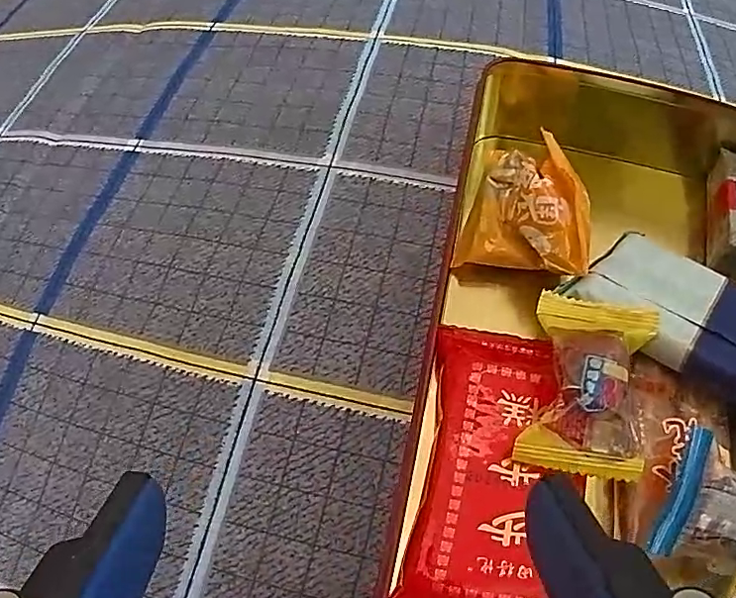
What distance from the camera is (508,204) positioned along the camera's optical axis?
0.229 metres

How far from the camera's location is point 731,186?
22.7 centimetres

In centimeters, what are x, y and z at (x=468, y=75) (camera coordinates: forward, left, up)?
(30.8, -5.4, 11.9)

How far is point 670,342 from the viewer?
0.602 ft

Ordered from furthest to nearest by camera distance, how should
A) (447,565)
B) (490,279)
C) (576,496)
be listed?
(490,279) > (447,565) > (576,496)

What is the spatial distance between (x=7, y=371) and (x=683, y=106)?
1.016 feet

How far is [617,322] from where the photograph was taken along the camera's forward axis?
0.611 feet

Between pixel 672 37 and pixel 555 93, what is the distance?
168 millimetres

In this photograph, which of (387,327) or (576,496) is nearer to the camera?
(576,496)

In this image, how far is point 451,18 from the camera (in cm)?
34.0

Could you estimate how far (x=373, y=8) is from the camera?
0.349 meters

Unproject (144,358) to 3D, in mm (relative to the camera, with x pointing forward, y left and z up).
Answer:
(222, 86, -23)

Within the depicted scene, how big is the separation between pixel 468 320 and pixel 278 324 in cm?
7.1

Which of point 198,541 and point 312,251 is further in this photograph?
point 312,251

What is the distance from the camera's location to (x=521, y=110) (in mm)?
258

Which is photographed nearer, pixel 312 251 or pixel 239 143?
pixel 312 251

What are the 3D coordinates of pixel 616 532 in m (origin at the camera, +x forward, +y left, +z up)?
(0.174, -0.080, -0.074)

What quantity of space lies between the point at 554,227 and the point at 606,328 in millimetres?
43

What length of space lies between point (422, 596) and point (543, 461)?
55 millimetres

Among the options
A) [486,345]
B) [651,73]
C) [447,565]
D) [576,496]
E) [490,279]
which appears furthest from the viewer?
[651,73]

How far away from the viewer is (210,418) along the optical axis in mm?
210

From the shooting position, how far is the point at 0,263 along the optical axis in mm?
252

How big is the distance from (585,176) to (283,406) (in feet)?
0.558
